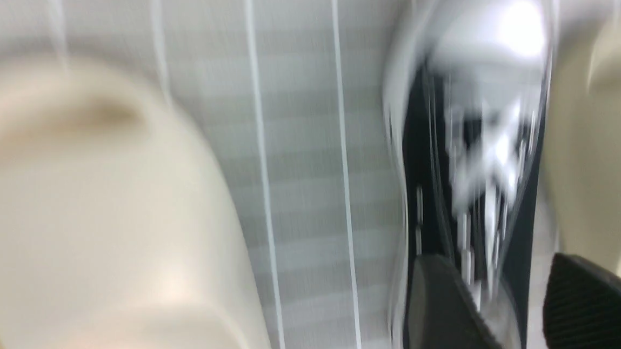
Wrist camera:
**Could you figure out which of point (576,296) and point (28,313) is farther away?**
The farther one is point (28,313).

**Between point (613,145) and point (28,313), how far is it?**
Around 12.6 inches, point to point.

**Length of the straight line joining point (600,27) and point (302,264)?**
I get 10.5 inches.

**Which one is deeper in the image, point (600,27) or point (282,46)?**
Farther: point (600,27)

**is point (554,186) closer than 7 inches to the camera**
no

